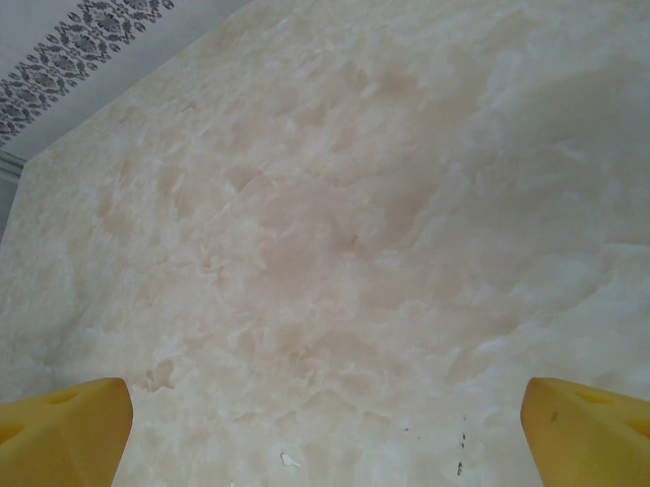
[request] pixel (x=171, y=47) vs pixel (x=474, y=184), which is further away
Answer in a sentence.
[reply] That would be pixel (x=171, y=47).
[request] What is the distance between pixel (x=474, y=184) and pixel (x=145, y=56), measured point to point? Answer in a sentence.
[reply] My estimate is 53.3 centimeters.
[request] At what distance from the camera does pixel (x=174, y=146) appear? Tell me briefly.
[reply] Roughly 47.2 centimeters from the viewpoint.
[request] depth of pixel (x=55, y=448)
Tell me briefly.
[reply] Looks like 6.9 centimeters.
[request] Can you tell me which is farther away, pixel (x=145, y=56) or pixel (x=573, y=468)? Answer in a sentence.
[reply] Pixel (x=145, y=56) is further.
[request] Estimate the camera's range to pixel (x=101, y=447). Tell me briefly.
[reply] Roughly 8.2 centimeters from the viewpoint.
